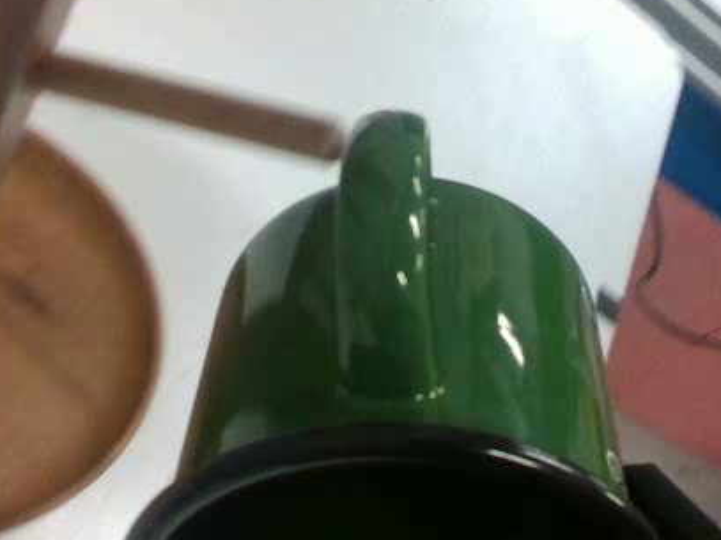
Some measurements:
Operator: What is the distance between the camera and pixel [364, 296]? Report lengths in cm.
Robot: The depth is 13.2 cm.
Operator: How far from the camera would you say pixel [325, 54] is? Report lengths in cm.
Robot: 46.5 cm, roughly.
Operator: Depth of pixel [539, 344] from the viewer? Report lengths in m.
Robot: 0.153 m or so.
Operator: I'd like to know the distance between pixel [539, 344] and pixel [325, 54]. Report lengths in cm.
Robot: approx 33.0 cm
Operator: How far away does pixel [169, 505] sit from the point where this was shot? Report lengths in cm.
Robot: The camera is 14.1 cm from pixel [169, 505].
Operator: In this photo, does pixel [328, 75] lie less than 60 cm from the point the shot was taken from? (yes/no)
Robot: Yes.
